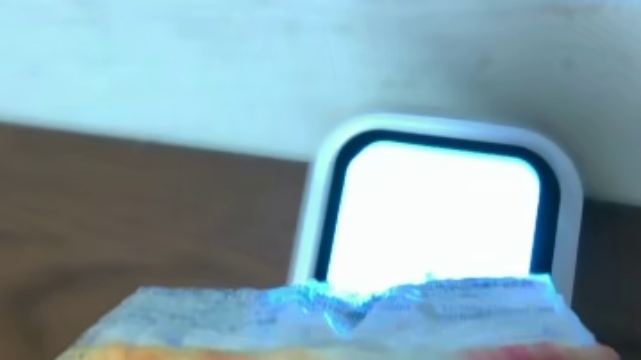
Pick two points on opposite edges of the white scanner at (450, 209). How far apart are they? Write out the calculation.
Actual span ~ 8.7 cm
Opposite edges: (304, 196), (579, 221)
Span in pixels = sqrt((579 - 304)**2 + (221 - 196)**2) = 276 px
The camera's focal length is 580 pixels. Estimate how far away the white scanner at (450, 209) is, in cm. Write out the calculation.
Depth = focal length * actual span / span in pixels = 580 * 8.7 / 276 = 18.3 cm
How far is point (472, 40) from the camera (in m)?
0.198
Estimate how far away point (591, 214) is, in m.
0.270
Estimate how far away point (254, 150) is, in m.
0.299
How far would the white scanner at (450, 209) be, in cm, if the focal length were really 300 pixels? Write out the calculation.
Depth = focal length * actual span / span in pixels = 300 * 8.7 / 276 = 9.5 cm
